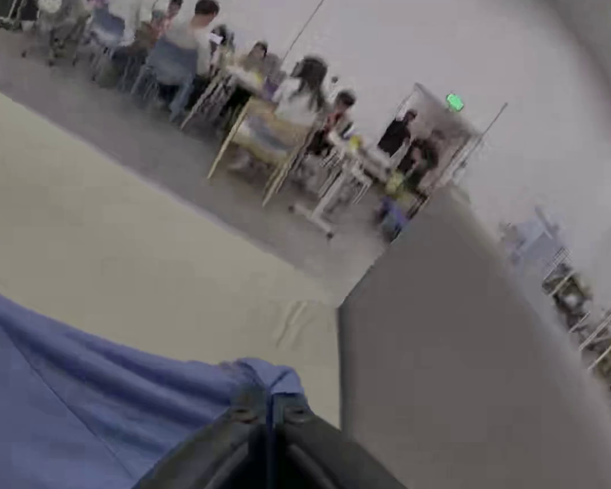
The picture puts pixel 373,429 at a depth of 59 cm.
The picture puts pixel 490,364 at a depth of 45 cm.
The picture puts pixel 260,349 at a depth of 73 cm.
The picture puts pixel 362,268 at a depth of 299 cm.
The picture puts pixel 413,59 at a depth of 472 cm.
